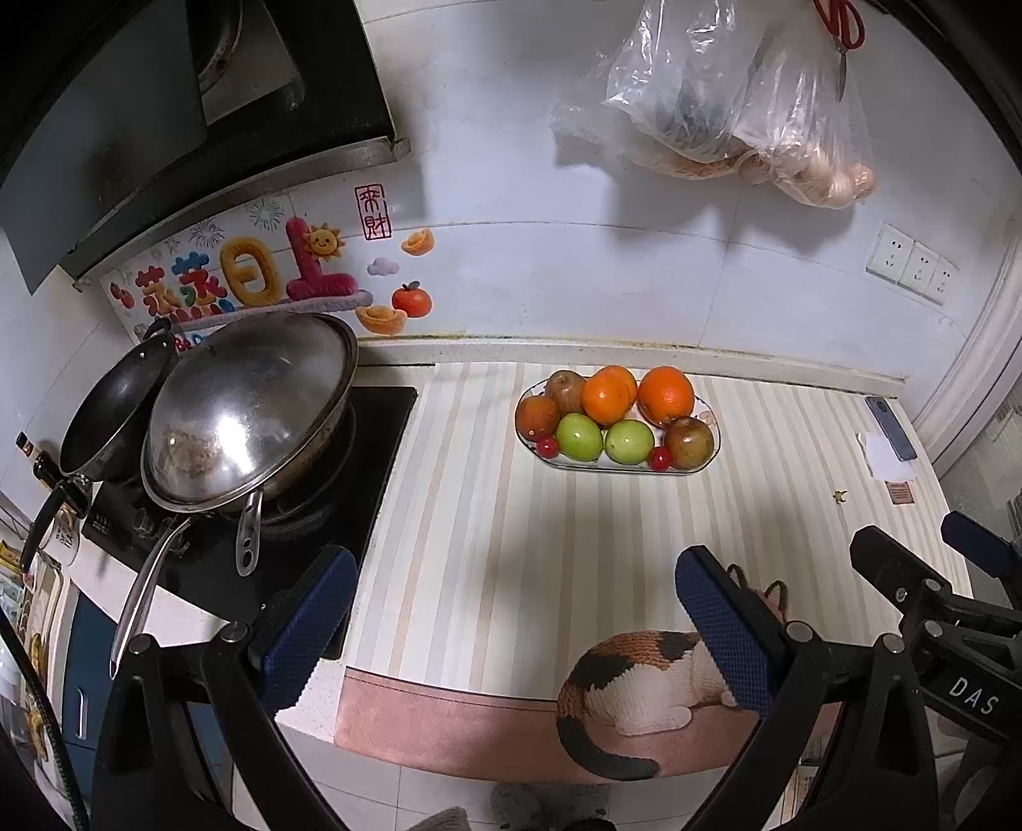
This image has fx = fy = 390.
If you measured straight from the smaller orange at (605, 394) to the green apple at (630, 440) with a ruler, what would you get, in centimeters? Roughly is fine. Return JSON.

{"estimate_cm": 6}

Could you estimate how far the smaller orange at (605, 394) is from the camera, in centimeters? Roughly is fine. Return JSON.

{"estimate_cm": 45}

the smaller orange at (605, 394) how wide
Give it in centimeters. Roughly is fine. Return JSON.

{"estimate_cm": 6}

